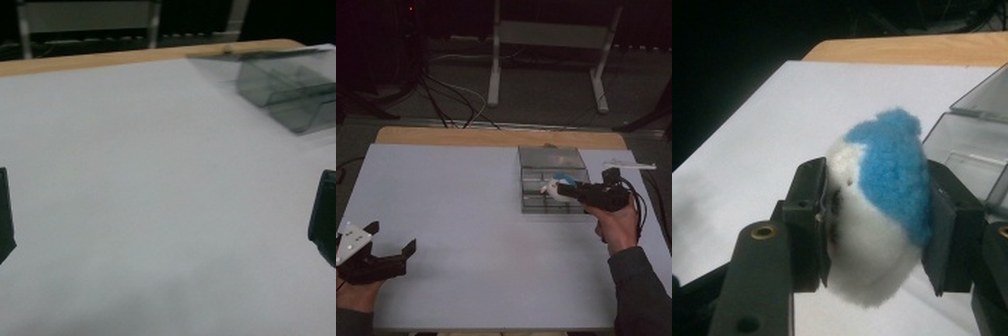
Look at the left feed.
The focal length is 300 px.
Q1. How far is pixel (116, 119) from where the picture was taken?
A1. Approximately 13.0 in

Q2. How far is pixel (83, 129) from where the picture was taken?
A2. Approximately 12.1 in

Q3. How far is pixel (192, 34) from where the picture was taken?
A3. Approximately 96.0 in

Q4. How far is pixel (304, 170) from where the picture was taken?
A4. Approximately 12.4 in

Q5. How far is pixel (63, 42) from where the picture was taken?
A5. Approximately 79.0 in

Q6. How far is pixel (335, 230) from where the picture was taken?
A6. Approximately 3.4 in

